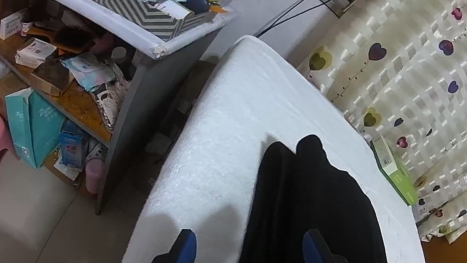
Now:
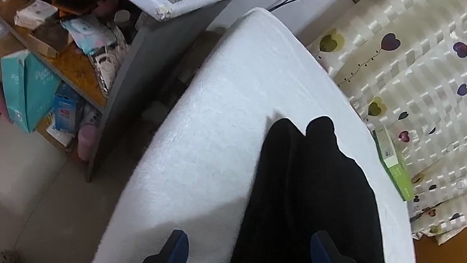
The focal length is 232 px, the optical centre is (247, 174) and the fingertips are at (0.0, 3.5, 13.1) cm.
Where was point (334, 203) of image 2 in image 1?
[326, 213]
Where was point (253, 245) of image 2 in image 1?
[255, 256]
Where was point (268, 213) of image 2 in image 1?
[267, 228]
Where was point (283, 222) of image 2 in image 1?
[281, 235]
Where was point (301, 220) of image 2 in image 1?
[297, 231]
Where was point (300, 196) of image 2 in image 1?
[294, 210]
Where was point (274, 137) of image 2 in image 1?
[268, 160]
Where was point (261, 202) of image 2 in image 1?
[261, 219]
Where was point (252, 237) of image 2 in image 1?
[254, 250]
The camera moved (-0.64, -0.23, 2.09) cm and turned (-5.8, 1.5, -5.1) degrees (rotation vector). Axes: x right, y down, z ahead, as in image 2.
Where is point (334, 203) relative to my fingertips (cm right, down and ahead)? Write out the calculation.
In image 1: (326, 213)
Lens distortion: too large to triangulate
Estimated depth ≈ 17.0 cm
Right of the camera ≈ 6.7 cm
Down from the camera ≈ 2.2 cm
Offset = (right, down, depth) - fingertips = (6.7, 2.2, 17.0) - (0.0, 3.5, 13.1) = (6.7, -1.3, 3.9) cm
Is that point where the fingertips would close? no
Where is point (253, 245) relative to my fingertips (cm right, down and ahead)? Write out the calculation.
In image 1: (255, 256)
Lens distortion: too large to triangulate
Estimated depth ≈ 14.2 cm
Right of the camera ≈ 0.3 cm
Down from the camera ≈ 4.5 cm
Offset = (right, down, depth) - fingertips = (0.3, 4.5, 14.2) - (0.0, 3.5, 13.1) = (0.3, 1.0, 1.1) cm
Is that point where the fingertips would close? maybe
